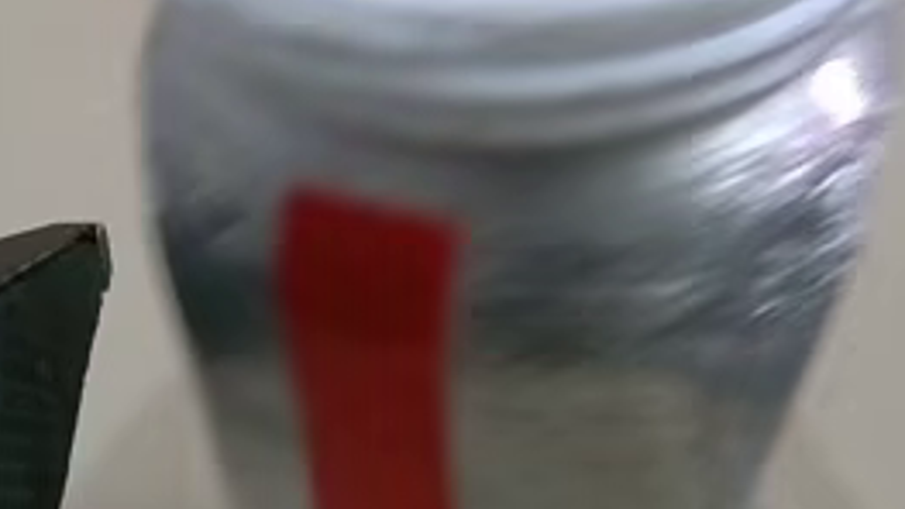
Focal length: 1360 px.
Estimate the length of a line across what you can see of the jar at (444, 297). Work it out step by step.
Actual size ≈ 4.2 cm
Endpoints: (168, 271), (816, 333)
Apparent size = √((816 − 168)² + (333 − 271)²) = 651 px
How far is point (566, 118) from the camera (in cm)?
7.0
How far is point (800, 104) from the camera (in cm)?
7.6
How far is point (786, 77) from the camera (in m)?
0.074
